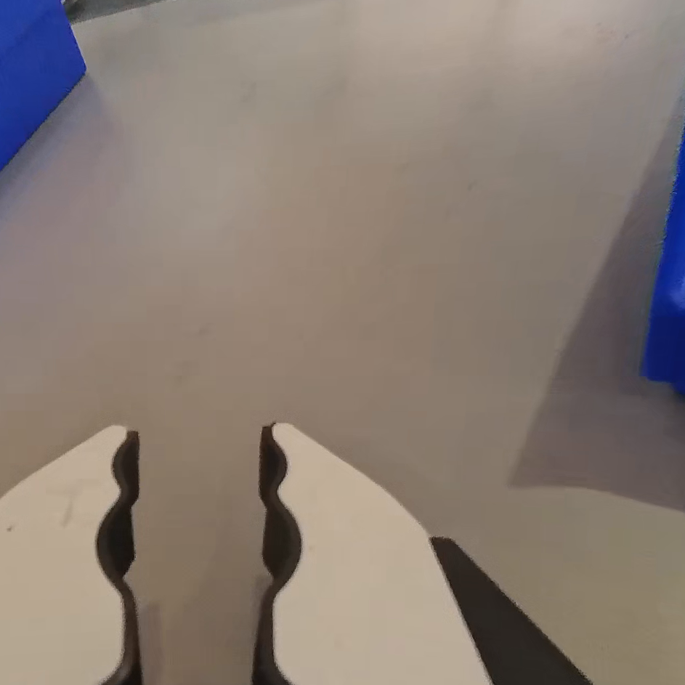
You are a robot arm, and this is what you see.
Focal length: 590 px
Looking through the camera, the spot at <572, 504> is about 17.3 centimetres away.
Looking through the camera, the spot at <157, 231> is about 32.6 centimetres away.
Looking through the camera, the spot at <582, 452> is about 18.4 centimetres away.
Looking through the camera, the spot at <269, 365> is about 23.6 centimetres away.
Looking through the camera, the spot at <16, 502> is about 8.6 centimetres away.
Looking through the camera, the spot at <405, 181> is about 30.0 centimetres away.
